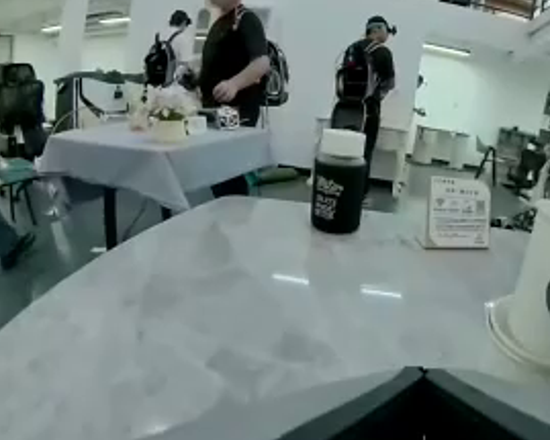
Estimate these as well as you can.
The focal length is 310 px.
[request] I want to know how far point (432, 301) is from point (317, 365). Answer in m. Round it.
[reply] 0.16
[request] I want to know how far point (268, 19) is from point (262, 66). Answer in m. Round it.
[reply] 2.16
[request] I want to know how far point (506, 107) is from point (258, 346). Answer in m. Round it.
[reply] 5.64
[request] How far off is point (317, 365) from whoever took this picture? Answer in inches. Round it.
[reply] 10
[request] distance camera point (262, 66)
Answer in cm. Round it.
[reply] 154
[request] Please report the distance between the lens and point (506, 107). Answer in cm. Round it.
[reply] 398
